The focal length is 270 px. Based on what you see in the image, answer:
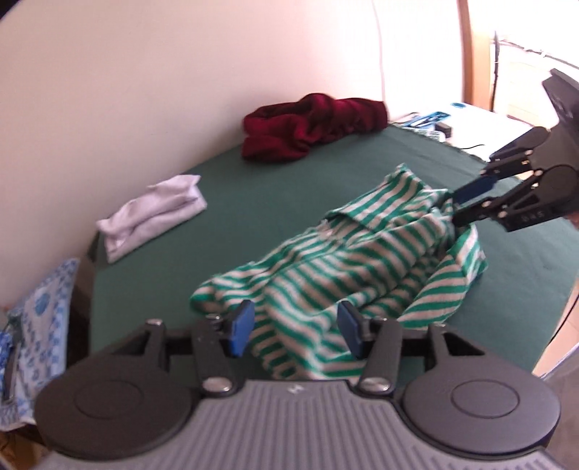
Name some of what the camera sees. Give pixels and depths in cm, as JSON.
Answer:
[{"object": "striped shirt", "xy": [344, 260], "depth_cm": 26.2}, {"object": "tabletop", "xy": [253, 188], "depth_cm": 52.7}, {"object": "pale wall", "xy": [145, 90], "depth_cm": 51.8}]

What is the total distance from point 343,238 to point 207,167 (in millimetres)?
496

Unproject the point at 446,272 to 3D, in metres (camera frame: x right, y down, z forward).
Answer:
(0.133, 0.031, 0.218)

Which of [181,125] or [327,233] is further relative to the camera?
[181,125]

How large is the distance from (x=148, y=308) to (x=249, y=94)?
614 millimetres

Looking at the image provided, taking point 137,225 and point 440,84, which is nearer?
point 137,225

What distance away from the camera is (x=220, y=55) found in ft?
1.87

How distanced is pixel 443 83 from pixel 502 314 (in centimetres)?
128.8

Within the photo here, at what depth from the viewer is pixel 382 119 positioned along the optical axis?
0.58m

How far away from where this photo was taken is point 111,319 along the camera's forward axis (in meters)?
0.34

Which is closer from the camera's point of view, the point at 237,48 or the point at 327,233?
the point at 327,233

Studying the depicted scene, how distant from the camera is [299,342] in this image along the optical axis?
206mm

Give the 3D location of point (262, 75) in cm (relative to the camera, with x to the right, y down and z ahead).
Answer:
(-10.6, -46.6, 66.0)

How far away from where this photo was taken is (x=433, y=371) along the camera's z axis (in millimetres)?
62

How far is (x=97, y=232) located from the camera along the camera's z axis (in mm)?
613

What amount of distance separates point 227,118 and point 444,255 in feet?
2.16

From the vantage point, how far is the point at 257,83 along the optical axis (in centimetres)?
66.7

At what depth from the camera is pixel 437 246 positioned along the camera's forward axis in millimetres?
249
